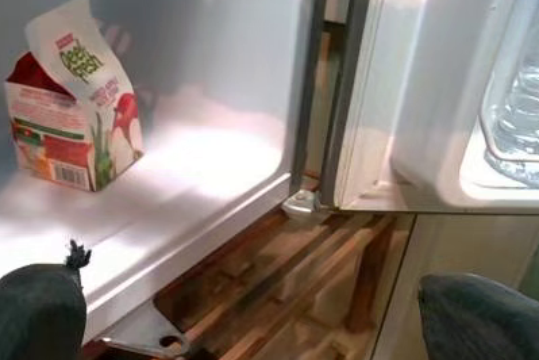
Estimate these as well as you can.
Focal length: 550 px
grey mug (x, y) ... Grey mug not visible
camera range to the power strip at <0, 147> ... No power strip in view
